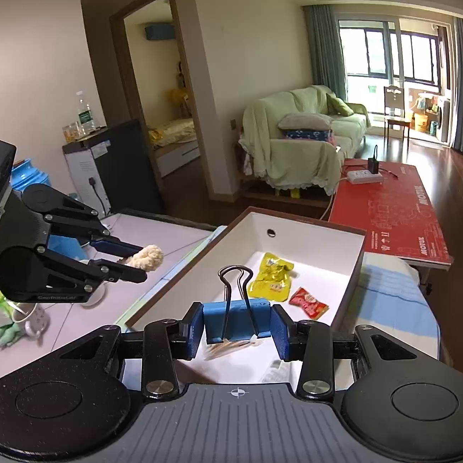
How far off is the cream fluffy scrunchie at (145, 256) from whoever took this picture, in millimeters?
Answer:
235 mm
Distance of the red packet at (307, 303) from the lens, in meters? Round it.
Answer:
0.46 m
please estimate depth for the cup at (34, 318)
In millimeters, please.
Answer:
465 mm
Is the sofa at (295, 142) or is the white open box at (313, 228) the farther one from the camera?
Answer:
the sofa
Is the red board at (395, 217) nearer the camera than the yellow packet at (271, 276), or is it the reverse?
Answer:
the yellow packet
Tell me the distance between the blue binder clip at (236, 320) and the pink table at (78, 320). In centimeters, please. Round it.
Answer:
55 cm
